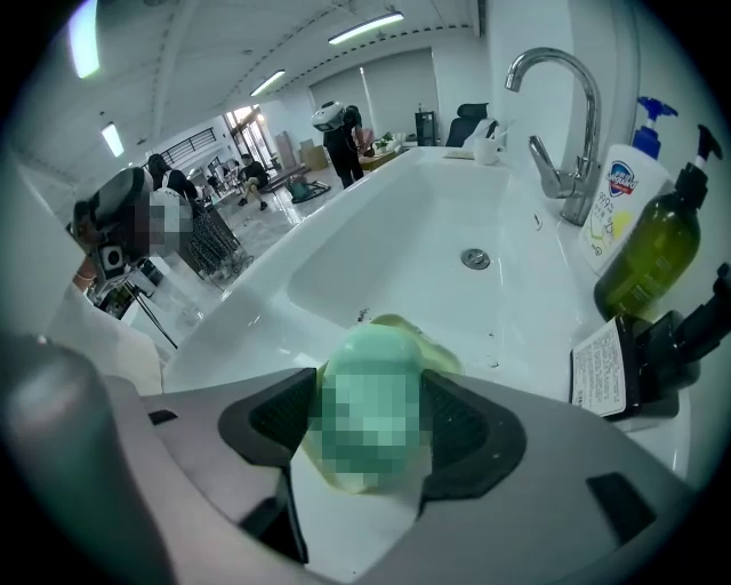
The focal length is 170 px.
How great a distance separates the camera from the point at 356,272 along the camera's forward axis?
12.91 inches

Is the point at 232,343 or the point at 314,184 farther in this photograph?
the point at 314,184

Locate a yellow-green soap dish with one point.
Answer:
(440,351)

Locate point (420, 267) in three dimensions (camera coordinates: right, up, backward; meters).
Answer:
(0.121, 0.040, -0.357)

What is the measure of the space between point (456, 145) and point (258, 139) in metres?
5.578

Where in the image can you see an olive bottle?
[651,258]

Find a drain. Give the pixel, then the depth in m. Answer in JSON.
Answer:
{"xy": [476, 261], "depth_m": 0.330}

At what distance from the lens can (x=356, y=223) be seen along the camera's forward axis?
33.7cm

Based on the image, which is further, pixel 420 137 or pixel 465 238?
pixel 420 137

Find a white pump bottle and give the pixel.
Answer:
(617,189)

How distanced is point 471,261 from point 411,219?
18.9 cm

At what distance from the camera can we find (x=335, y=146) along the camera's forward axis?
174.2cm

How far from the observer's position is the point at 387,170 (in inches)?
16.61

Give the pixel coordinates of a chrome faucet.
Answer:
[592,120]

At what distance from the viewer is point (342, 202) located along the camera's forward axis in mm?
327

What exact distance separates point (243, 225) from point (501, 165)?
3.828 m

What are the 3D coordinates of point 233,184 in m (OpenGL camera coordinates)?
(-3.225, 2.524, -3.275)

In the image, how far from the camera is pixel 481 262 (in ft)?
1.063

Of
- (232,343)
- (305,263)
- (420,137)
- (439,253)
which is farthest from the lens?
(420,137)

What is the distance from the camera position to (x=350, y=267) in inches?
12.63

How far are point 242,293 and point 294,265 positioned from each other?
86mm

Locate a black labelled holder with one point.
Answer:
(640, 359)

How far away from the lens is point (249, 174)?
3.084 metres
